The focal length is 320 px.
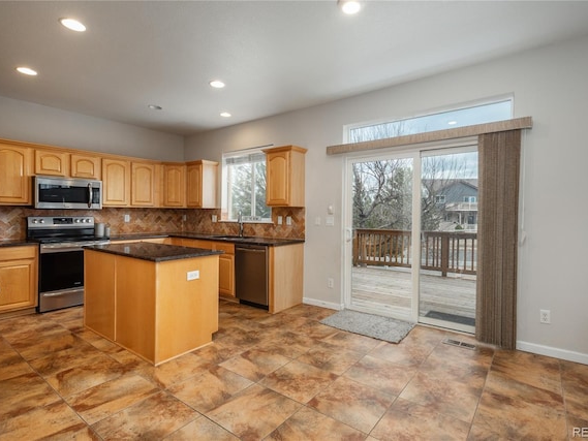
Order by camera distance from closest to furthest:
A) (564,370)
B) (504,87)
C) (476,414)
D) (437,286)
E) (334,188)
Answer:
(476,414) → (564,370) → (504,87) → (437,286) → (334,188)

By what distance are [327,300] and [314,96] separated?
2710 mm

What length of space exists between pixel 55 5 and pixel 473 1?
3048mm

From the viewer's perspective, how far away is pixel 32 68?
11.4 feet

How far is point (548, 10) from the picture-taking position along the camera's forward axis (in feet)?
7.43

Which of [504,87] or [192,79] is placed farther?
[192,79]

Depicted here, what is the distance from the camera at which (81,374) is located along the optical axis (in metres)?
2.55

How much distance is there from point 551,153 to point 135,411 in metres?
3.83

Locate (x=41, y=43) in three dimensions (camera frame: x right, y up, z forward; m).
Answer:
(-2.25, 1.58, 2.94)

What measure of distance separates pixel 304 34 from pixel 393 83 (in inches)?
56.1

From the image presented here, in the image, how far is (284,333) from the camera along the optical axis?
339 cm

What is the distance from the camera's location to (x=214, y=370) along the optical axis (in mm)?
2598

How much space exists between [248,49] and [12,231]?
4.09 meters

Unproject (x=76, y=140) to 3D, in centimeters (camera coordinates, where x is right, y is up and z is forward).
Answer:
(-335, 123, 507)

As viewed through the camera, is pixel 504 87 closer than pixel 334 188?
Yes

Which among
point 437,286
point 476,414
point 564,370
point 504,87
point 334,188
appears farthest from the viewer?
point 334,188

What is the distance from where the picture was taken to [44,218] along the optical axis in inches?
182

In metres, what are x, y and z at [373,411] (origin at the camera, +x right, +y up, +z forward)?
(0.52, -1.23, 2.02)

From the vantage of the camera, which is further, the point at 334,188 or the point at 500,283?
the point at 334,188

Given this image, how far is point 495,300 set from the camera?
2.95 meters

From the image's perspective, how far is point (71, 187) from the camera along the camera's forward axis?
4.62 metres

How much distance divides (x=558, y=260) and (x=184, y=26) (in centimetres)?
379

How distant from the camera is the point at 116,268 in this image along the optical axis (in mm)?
3097
